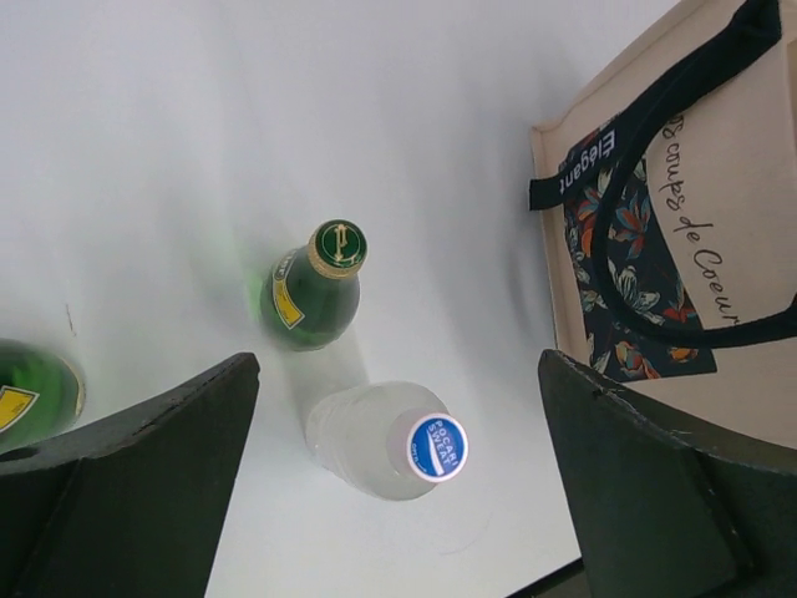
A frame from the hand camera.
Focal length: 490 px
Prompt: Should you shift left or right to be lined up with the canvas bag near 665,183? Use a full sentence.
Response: With respect to the fingers, the canvas bag is located on the right.

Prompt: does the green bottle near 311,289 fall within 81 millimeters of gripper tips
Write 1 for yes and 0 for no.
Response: 0

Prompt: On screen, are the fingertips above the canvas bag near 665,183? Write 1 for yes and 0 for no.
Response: 0.

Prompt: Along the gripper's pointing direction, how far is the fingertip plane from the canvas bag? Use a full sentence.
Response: The along-axis distance from the fingertips to the canvas bag works out to 204 millimeters.

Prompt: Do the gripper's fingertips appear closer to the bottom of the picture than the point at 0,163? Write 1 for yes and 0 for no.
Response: 1.

